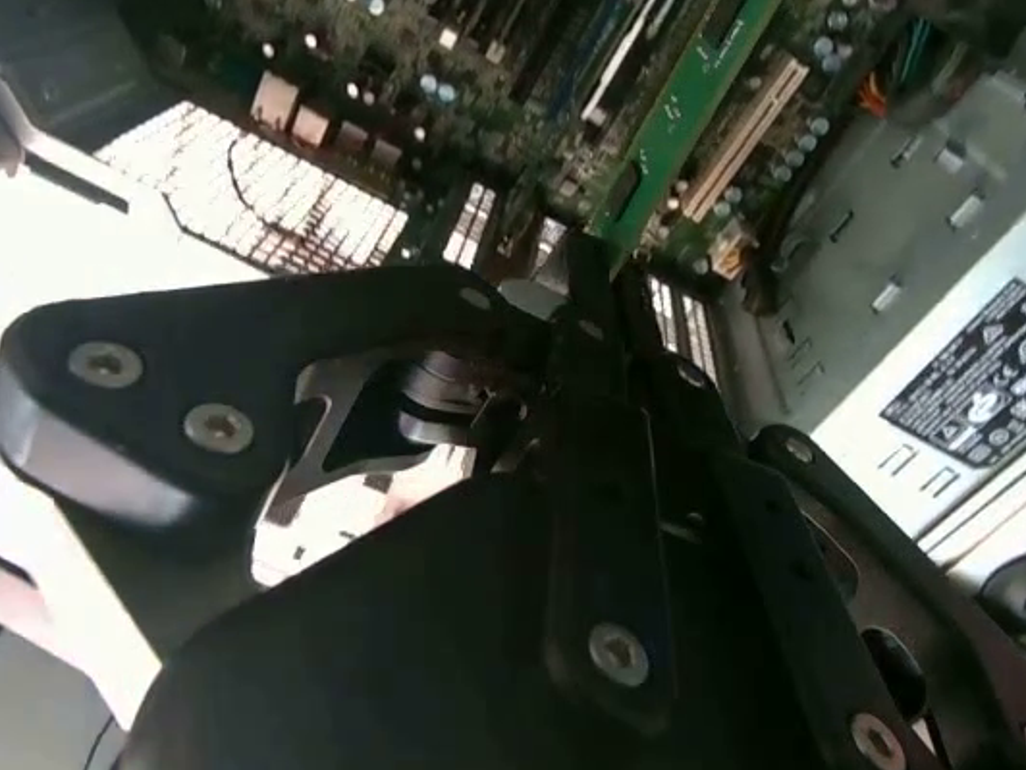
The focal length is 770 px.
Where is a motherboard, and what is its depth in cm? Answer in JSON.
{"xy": [635, 47], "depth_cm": 28.2}
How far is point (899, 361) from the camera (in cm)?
25.6
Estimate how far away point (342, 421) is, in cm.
10.3
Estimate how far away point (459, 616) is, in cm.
7.0
